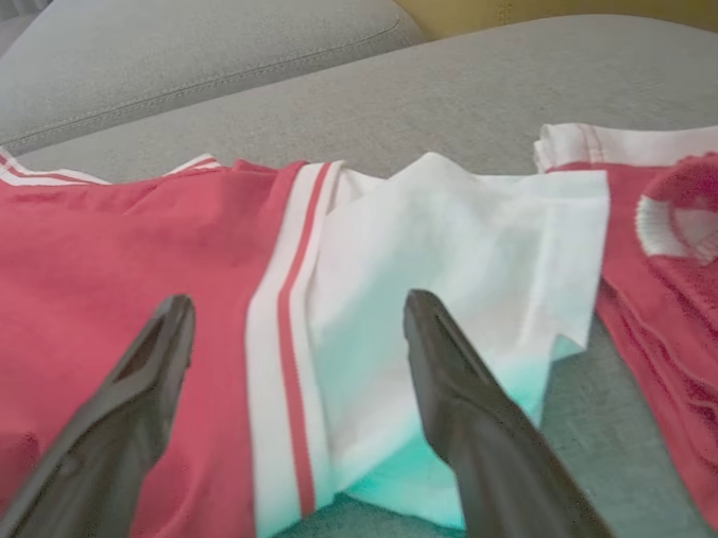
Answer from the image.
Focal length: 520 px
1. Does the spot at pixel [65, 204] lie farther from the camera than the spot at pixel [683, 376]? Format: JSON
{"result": true}
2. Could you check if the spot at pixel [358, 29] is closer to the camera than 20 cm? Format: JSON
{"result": false}
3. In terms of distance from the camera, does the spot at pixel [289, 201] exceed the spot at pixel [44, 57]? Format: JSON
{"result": false}
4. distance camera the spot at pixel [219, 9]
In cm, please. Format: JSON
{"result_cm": 58.0}
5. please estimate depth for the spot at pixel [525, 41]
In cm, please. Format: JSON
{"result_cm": 35.2}
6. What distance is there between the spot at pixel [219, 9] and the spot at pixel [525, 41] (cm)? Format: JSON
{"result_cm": 38.1}
